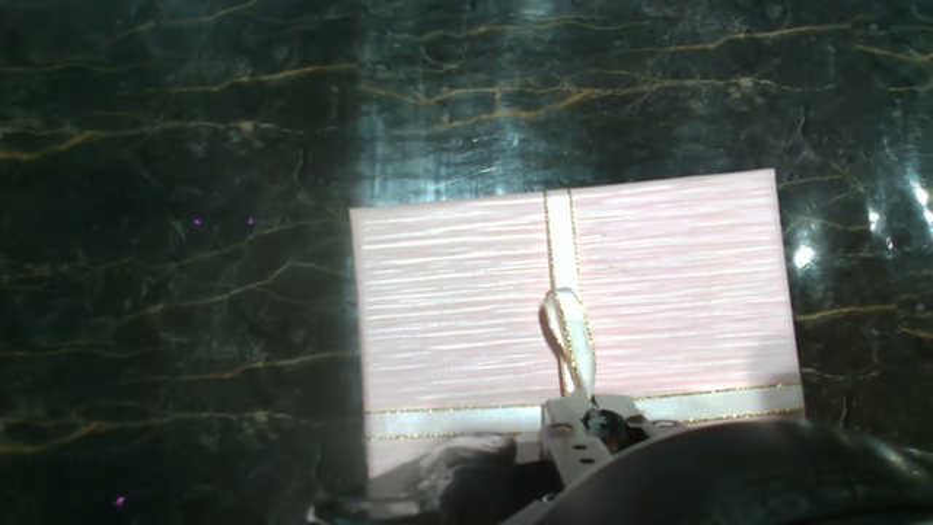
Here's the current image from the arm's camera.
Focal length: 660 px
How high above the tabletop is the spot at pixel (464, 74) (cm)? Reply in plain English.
Its height is 0.0 cm.

